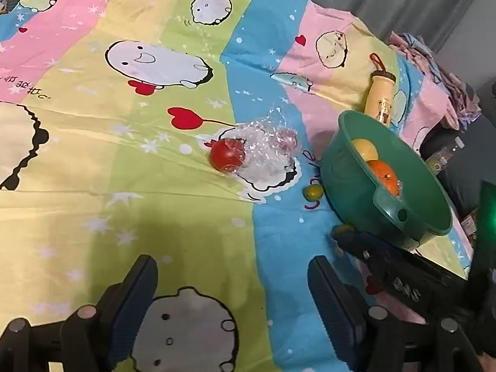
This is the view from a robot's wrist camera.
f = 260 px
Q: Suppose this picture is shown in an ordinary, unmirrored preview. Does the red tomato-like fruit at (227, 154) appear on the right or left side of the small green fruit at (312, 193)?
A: left
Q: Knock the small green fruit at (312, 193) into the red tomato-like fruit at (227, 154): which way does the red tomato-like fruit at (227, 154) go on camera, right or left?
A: left
